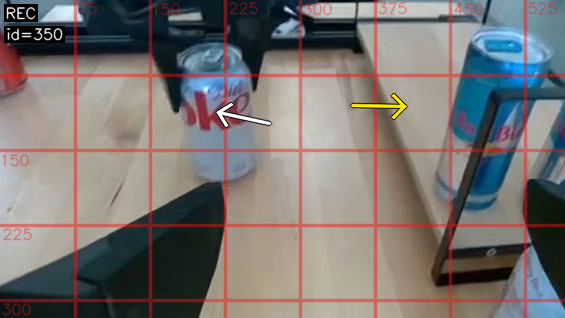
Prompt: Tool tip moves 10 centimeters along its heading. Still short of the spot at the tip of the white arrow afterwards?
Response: Yes

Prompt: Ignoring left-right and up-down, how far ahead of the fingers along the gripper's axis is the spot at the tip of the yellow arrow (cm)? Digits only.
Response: 33.8

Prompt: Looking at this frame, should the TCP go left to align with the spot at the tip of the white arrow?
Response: Yes

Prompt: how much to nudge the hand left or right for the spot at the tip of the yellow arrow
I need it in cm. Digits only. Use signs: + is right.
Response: 6.6

